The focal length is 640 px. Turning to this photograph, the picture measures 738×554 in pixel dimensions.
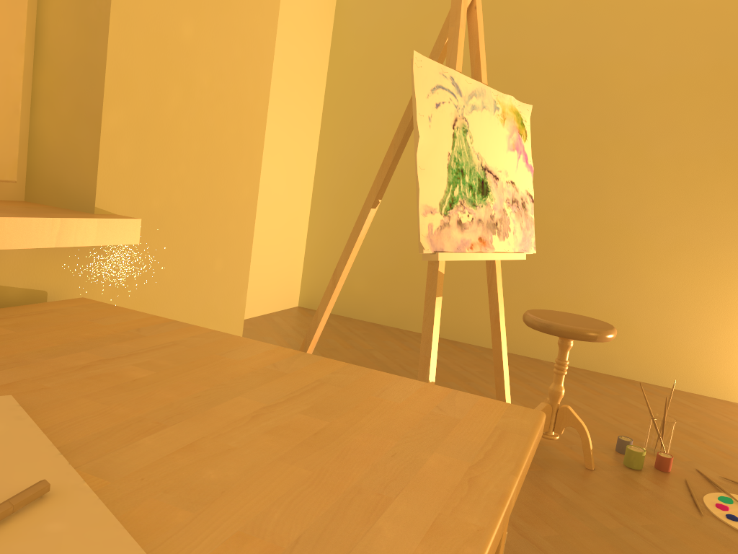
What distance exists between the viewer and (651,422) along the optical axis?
2.70m

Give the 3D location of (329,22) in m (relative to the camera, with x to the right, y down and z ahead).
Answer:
(-0.27, -1.78, 4.46)

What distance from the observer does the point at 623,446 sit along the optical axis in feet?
8.67

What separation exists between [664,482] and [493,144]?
151 cm

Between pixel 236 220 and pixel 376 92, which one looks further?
pixel 376 92

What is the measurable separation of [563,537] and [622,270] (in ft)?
7.87

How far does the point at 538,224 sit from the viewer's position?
409 centimetres

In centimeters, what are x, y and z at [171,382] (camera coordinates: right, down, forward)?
(-20, 10, 63)

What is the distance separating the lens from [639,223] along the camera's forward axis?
3870mm

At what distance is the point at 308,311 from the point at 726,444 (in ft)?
9.03

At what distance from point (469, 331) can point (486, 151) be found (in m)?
1.84

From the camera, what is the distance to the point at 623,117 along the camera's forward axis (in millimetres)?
3863

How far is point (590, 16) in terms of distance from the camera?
388cm

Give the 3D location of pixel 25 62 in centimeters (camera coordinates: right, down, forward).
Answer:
(-53, -33, 99)

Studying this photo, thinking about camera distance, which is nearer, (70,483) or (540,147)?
(70,483)

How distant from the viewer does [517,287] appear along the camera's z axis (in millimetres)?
4174

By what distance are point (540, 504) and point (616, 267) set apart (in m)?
2.23

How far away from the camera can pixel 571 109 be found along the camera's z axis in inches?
156

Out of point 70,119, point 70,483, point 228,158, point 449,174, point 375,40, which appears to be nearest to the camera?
point 70,483

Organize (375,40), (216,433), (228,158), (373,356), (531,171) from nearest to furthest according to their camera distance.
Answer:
(216,433)
(228,158)
(531,171)
(373,356)
(375,40)

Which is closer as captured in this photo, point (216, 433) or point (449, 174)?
point (216, 433)

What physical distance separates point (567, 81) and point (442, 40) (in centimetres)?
155

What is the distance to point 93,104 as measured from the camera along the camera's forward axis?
96cm
